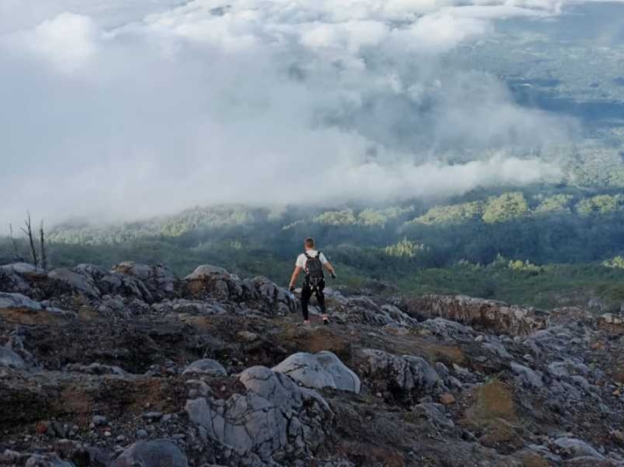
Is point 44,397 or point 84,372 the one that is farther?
point 84,372

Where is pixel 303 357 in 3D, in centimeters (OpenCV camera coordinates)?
(-22, 307, 1741)

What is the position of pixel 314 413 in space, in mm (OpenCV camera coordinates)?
(55, 3729, 14634)

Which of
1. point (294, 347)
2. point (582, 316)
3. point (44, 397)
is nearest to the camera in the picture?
point (44, 397)

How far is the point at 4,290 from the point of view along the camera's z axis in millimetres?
24964

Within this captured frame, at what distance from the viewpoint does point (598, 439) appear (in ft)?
66.1

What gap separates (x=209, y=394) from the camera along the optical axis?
552 inches

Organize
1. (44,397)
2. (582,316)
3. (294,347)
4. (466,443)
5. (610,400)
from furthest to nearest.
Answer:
(582,316)
(610,400)
(294,347)
(466,443)
(44,397)

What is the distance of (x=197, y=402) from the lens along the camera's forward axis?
1364cm

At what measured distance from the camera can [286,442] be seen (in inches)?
543

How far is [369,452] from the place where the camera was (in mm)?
14371

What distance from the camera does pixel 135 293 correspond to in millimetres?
28602

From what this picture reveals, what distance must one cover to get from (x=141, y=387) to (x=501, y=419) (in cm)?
1017

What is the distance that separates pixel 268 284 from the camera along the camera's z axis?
102ft

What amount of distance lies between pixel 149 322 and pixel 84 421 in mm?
8731

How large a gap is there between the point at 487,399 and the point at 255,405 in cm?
903

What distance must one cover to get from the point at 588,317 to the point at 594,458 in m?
28.5

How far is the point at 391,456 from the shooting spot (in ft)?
47.7

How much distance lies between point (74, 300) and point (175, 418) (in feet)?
42.6

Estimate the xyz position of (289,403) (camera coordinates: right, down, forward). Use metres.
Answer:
(-0.46, 3.47, 14.42)

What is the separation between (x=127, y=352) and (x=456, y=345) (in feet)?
40.3

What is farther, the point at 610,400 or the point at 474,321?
the point at 474,321

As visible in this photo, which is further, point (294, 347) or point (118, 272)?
point (118, 272)
